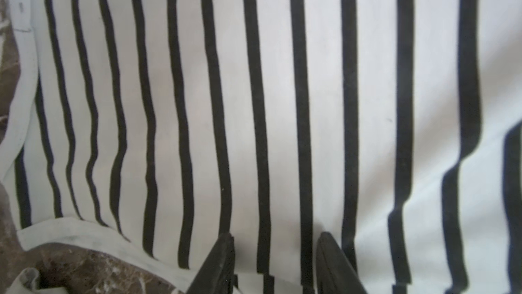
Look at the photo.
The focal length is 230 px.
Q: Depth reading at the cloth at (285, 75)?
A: About 91 mm
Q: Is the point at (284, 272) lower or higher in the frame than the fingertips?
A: Lower
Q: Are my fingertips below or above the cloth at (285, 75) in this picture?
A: Below
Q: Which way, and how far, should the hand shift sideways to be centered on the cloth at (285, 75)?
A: 4 mm right
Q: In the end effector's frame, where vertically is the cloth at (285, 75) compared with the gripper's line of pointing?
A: 60 mm up
